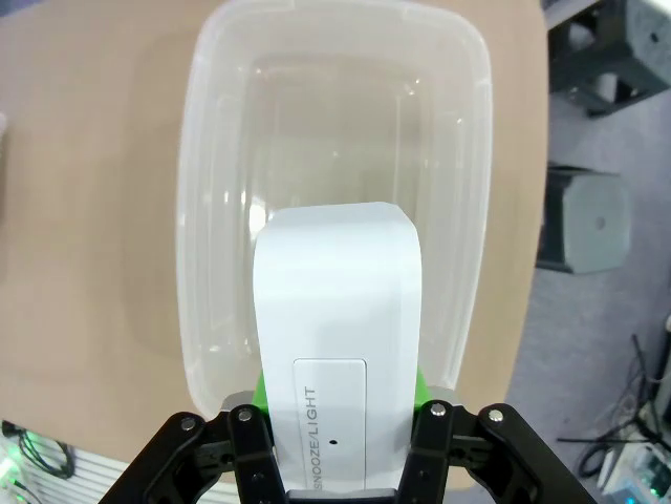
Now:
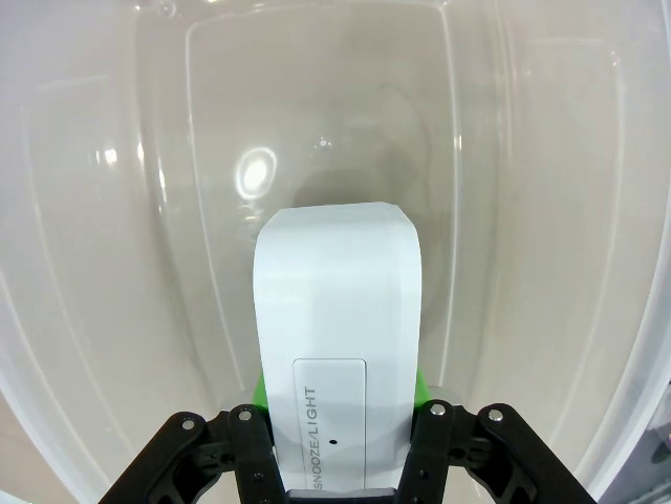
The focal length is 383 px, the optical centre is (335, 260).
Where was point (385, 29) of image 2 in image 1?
[370, 106]
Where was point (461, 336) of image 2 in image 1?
hidden
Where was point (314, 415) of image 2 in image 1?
moved
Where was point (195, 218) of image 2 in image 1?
[265, 182]
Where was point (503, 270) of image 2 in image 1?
[419, 228]
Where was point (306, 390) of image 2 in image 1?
moved
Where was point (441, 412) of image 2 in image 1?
on the gripper
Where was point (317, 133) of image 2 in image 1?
[333, 149]
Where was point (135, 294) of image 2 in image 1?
[219, 219]
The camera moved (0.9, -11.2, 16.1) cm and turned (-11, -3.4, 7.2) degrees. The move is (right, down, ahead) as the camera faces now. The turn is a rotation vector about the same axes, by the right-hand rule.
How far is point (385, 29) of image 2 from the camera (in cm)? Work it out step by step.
Match in image 1: (370, 106)
Lens distortion: too large to triangulate
Depth by eye ≈ 13.8 cm
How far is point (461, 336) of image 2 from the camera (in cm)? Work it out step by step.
Match in image 1: hidden, so can't triangulate
Depth by eye ≈ 19.3 cm
